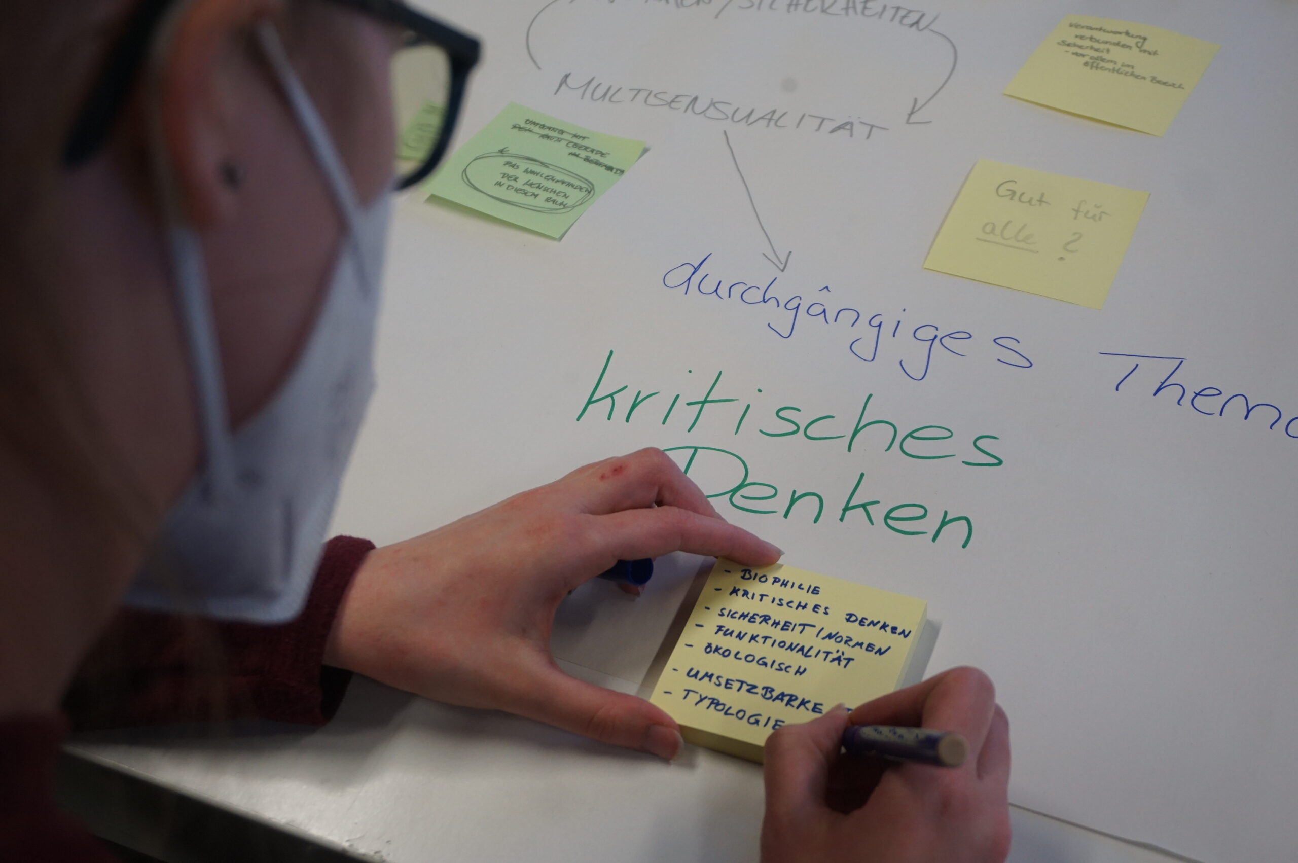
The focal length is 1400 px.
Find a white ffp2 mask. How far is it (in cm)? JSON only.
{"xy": [287, 439], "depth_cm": 37.5}
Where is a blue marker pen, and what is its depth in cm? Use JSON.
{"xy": [906, 744], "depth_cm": 37.3}
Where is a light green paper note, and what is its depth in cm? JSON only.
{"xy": [534, 170], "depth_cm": 63.7}
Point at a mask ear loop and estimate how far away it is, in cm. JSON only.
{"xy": [320, 145], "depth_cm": 34.5}
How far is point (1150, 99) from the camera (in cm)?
62.9
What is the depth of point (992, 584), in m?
0.455
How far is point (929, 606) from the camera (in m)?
0.453
